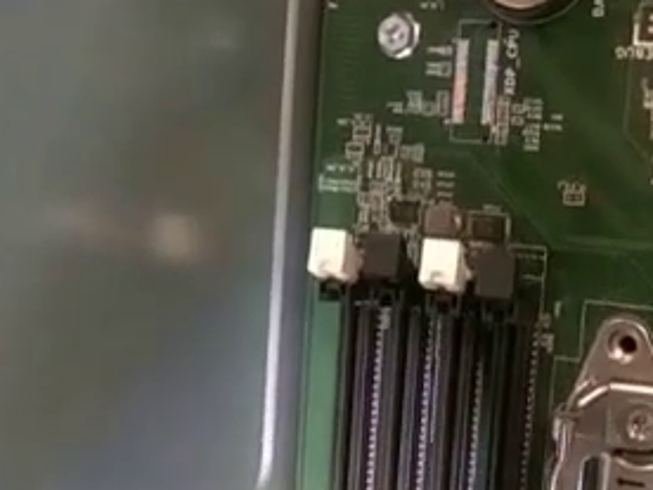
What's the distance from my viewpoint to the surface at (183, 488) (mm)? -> 159 millimetres
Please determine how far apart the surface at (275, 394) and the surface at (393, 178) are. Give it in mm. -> 47 millimetres
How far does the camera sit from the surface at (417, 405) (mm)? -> 172 millimetres
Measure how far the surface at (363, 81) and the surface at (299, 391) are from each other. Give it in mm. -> 60 millimetres
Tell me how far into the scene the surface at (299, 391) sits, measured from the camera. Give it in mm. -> 183 millimetres
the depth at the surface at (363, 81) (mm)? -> 177 millimetres
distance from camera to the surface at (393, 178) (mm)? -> 175 millimetres
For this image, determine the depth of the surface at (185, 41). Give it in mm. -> 150 millimetres
